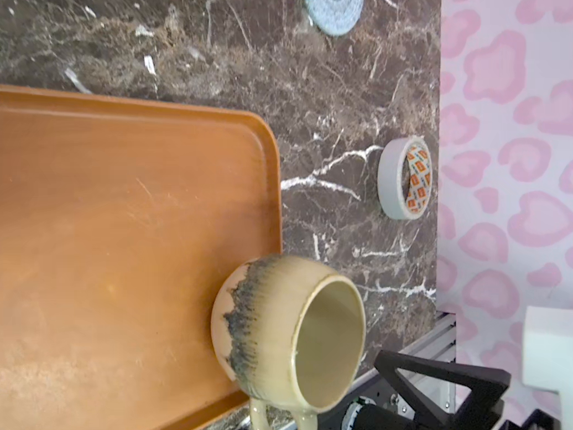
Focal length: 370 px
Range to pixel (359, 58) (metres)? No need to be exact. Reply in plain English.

Relative to the camera, pixel (359, 58) sits at a depth of 0.45 metres.

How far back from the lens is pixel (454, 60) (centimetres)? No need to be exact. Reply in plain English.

Along the camera's viewing axis, pixel (454, 60) is 67 centimetres out.

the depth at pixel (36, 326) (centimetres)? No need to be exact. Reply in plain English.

The depth of pixel (36, 326) is 18 centimetres.

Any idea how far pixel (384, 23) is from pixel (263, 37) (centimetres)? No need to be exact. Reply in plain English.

Pixel (263, 37) lies at a distance from pixel (384, 23) of about 21 centimetres.

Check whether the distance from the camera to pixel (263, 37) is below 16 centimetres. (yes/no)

No.

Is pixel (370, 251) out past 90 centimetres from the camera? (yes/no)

No.

